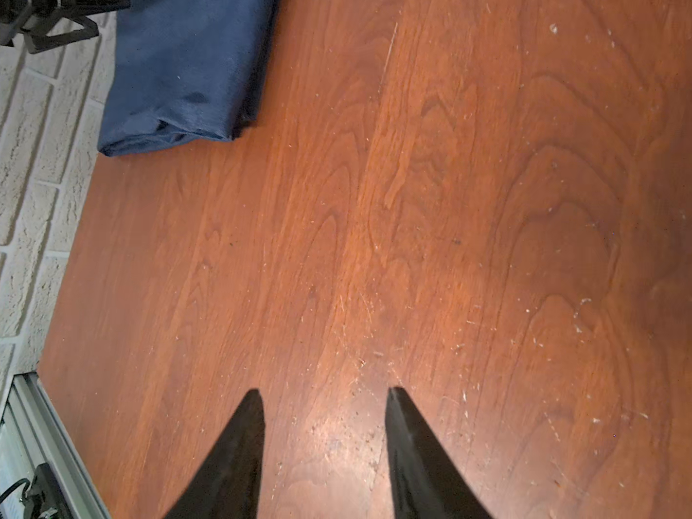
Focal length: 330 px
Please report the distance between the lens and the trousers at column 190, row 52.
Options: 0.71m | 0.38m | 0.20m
0.38m
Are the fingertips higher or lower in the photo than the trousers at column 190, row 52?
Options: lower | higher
lower
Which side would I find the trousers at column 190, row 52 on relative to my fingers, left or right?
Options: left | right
left
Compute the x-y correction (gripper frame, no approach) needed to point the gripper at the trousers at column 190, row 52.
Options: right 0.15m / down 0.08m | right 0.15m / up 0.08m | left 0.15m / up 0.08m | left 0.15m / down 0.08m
left 0.15m / up 0.08m
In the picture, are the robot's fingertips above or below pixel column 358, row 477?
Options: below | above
above
